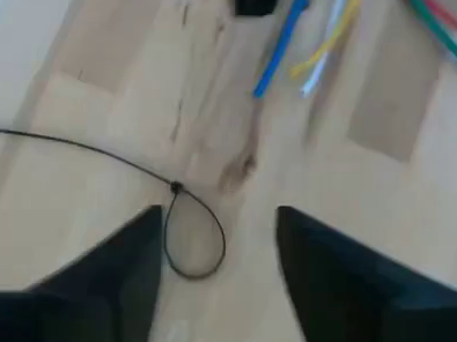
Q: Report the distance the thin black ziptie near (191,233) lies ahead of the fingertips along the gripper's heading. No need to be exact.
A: About 10 cm
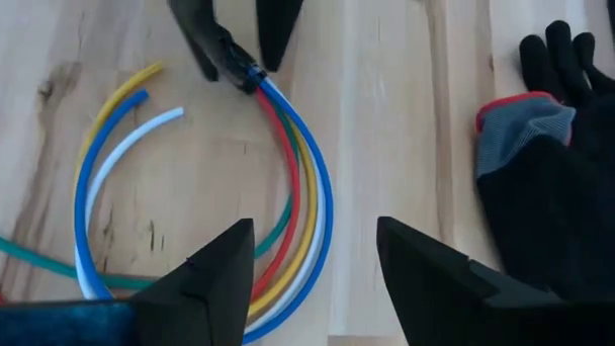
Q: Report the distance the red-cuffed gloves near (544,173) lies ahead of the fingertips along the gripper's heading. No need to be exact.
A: About 10 cm
